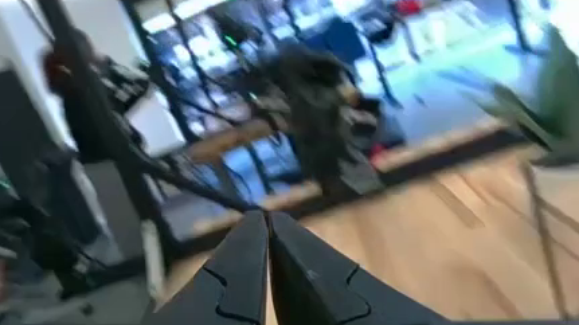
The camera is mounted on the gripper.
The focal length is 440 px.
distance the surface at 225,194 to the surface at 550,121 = 544 mm.
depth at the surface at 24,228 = 812 mm.
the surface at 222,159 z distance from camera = 1877 mm.
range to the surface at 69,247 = 891 mm.
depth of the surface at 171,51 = 3407 mm.
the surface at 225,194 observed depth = 861 mm.
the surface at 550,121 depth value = 546 mm.
